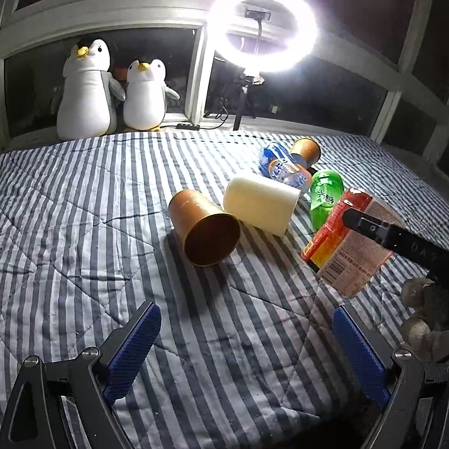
Jaw opening for the white cup?
A) 5.9 inches
B) 3.8 inches
=> B
Depth estimate for the green bottle, please.
A) 27.9 inches
B) 14.8 inches
=> B
Depth to the plush penguin at (145,108), please.
A) 4.3 inches
B) 2.0 inches
C) 9.3 inches
D) 20.1 inches
=> D
